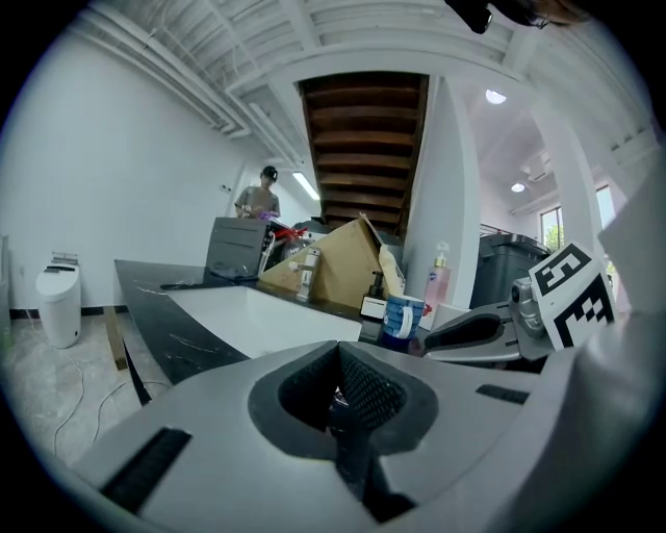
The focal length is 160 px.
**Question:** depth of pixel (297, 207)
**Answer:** 153.1in

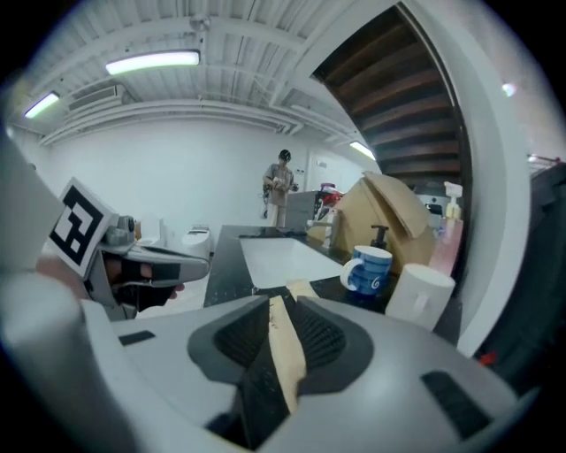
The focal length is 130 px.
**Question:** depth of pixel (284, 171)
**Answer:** 79.1in

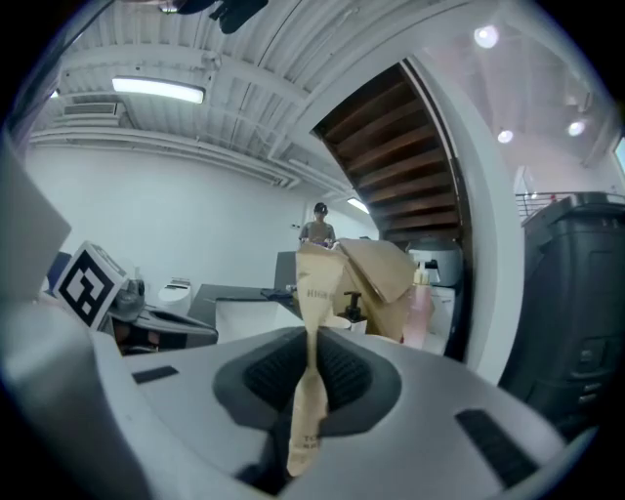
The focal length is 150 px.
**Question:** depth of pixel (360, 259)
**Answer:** 17.8in

